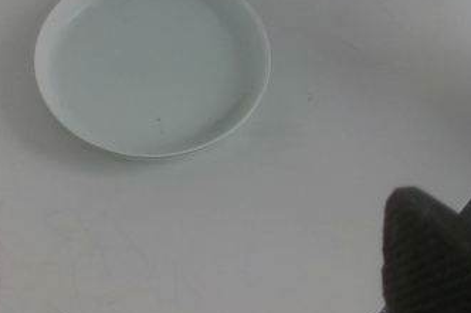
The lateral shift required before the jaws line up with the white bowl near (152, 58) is 0.019 meters to the left.
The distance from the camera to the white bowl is 0.535 meters.
